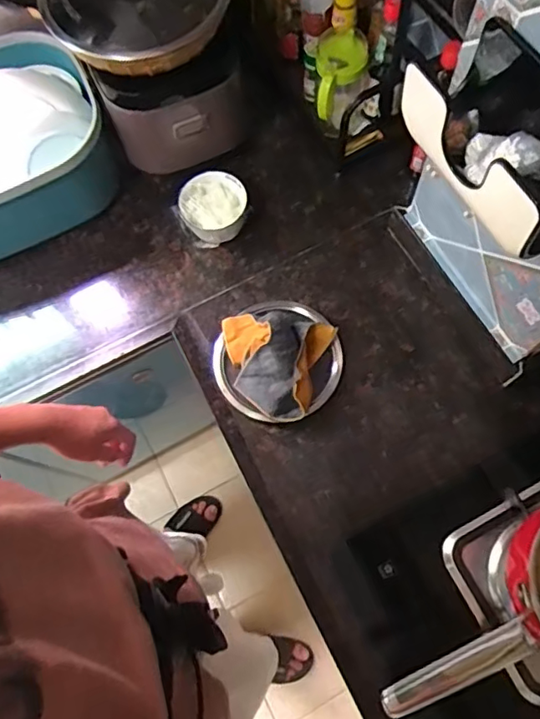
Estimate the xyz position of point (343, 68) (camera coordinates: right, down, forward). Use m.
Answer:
(0.109, -0.435, 0.789)

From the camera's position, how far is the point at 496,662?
21.12 inches

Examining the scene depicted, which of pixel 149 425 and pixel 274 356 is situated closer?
pixel 274 356

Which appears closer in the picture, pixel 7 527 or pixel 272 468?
pixel 7 527

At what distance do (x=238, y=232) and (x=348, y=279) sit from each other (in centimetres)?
19.9

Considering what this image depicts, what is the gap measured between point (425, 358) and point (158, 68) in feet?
1.830

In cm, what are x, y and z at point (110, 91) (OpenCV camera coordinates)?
(-22.9, -38.7, 77.2)

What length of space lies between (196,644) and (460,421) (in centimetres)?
46.0

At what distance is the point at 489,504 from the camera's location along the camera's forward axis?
0.726 m

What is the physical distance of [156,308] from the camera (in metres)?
0.869

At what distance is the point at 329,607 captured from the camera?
2.372ft

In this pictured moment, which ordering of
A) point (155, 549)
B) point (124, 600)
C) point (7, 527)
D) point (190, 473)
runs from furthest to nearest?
1. point (190, 473)
2. point (155, 549)
3. point (124, 600)
4. point (7, 527)

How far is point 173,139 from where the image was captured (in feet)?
2.700

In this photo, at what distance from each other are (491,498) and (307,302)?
15.20 inches

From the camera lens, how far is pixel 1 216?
0.866 metres

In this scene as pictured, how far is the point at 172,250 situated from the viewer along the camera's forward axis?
0.897 metres

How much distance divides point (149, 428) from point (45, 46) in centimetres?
99.1

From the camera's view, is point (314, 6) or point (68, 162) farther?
point (314, 6)

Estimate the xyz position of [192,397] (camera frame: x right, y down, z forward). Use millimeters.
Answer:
(-219, 105, 1557)

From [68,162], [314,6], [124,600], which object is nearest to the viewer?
[124,600]

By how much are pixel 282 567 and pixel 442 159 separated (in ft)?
3.915

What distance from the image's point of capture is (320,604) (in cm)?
72.4

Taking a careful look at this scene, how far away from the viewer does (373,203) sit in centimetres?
89.7
